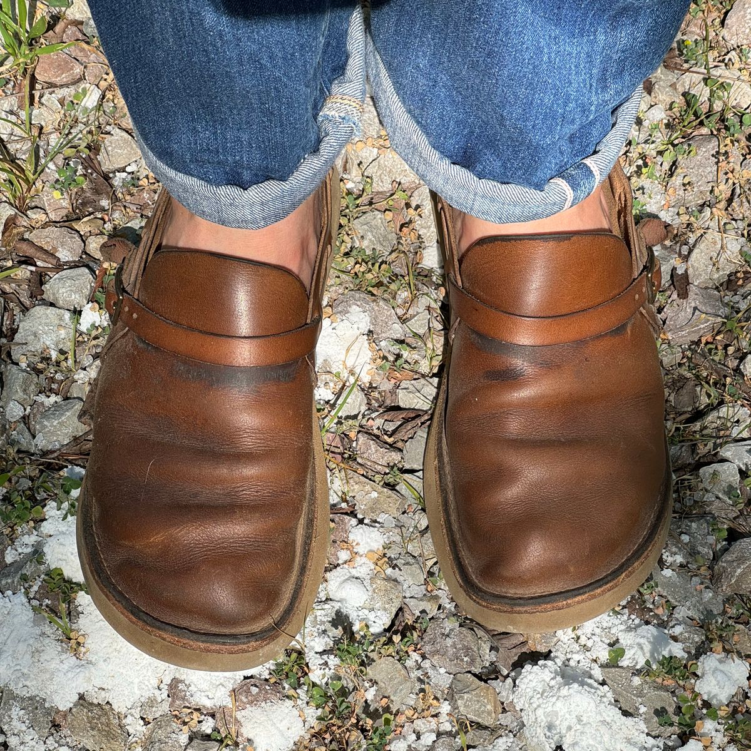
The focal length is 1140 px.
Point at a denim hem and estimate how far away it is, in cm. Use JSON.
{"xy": [485, 188], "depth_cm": 46.9}
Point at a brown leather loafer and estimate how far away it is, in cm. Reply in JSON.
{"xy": [206, 454], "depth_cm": 50.4}
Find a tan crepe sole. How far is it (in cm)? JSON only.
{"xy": [211, 651], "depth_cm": 49.6}
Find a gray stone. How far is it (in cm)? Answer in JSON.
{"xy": [641, 699], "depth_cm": 52.5}
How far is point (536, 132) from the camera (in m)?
0.438
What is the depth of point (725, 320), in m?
0.609
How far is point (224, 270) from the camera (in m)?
0.494
